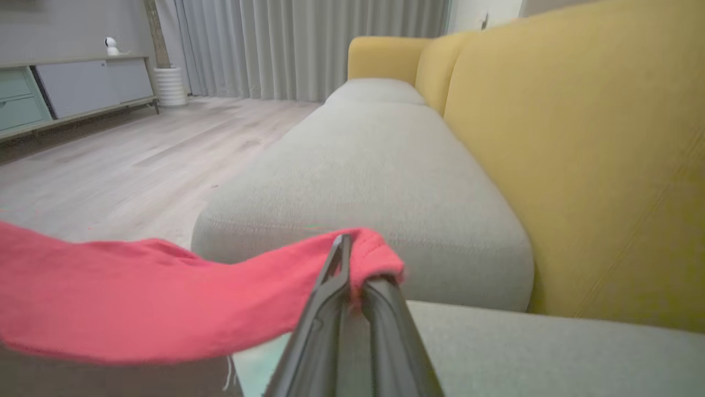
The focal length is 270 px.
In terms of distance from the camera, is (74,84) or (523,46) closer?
(523,46)

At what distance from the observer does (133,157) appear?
155.1 centimetres

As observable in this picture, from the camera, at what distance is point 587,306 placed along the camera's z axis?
363 mm

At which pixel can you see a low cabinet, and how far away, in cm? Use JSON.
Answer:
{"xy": [66, 88], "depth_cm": 166.5}

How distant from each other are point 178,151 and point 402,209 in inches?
67.75

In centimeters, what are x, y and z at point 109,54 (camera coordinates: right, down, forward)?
(-197.1, -134.6, 209.3)

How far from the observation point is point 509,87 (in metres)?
0.617

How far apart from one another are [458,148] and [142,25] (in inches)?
136.00

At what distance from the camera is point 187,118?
242.2cm

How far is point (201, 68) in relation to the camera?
10.800 ft

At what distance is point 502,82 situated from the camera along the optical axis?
0.657 m

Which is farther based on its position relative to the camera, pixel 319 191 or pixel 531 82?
pixel 531 82

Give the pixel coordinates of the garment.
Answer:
[109, 286]

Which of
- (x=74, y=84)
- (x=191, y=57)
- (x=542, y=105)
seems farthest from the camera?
(x=191, y=57)

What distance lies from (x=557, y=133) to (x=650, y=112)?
149mm

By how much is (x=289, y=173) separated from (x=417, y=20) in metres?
3.238

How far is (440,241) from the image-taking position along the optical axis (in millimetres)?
390

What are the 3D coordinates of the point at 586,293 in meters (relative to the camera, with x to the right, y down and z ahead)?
(0.320, 0.099, 0.361)

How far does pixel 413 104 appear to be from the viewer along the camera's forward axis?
1.311 meters
